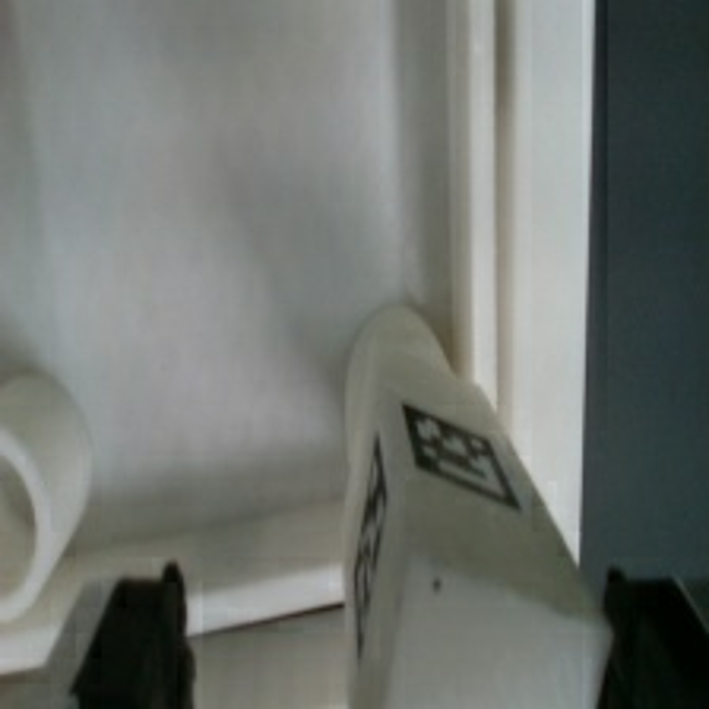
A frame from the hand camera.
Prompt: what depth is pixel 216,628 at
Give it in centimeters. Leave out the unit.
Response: 14.0

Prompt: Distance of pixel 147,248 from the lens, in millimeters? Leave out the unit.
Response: 150

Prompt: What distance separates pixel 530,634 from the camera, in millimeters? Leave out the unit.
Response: 68

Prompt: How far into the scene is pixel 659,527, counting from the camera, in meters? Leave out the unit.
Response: 0.181

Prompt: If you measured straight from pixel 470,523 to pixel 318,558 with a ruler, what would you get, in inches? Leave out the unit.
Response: 3.1

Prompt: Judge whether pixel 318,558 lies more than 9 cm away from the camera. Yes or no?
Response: yes

